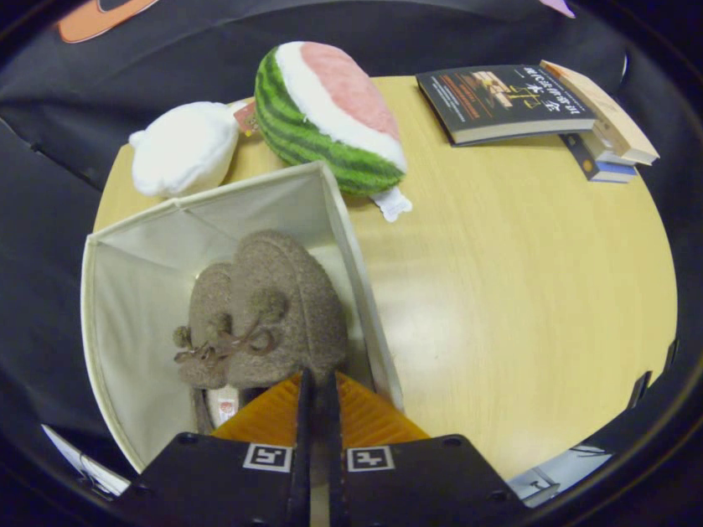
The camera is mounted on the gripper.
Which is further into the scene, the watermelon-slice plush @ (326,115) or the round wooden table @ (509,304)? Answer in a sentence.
The round wooden table sits farther back.
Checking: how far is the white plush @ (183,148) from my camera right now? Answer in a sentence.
The white plush @ (183,148) sits about 0.245 meters away.
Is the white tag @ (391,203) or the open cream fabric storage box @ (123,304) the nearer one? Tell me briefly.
Closer: the open cream fabric storage box
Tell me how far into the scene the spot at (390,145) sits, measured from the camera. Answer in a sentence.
I'd estimate 0.229 meters.
